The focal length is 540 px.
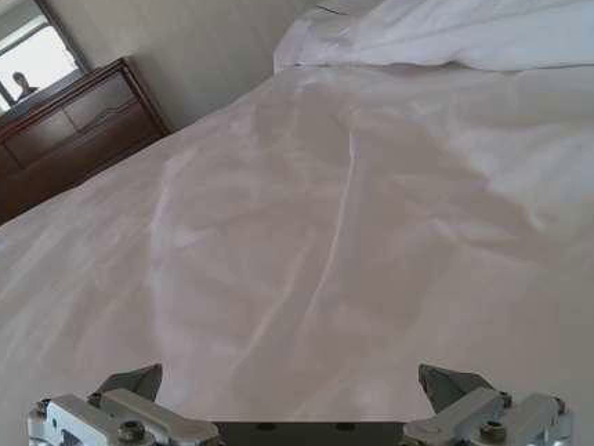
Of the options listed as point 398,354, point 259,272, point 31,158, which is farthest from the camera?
point 31,158

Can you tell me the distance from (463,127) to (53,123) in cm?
273.9

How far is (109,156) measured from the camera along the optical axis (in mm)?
2896

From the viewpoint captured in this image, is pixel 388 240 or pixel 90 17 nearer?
pixel 388 240

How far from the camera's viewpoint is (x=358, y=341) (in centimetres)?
32.3

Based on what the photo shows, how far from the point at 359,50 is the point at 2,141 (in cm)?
248.5

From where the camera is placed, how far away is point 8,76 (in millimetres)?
3060

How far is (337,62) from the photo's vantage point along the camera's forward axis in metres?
1.005

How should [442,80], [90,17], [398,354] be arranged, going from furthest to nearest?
1. [90,17]
2. [442,80]
3. [398,354]

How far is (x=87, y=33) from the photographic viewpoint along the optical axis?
311.3 cm

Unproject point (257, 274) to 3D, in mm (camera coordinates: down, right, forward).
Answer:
(43, -33, 448)

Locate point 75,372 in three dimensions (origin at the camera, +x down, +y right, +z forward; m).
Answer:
(0.127, -0.189, 0.445)

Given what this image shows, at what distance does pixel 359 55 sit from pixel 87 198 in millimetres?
587

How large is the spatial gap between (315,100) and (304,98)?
38 mm

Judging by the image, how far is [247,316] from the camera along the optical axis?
1.308 feet

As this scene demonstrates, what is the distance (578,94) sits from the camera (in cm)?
44.4

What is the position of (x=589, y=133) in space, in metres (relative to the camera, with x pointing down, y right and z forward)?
(-0.057, 0.185, 0.356)

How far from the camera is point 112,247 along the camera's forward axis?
703 millimetres

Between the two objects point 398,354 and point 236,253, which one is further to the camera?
point 236,253

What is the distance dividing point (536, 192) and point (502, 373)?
0.587 ft

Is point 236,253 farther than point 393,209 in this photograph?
Yes

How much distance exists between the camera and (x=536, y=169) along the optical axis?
1.230 feet

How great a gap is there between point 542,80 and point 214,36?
118.74 inches
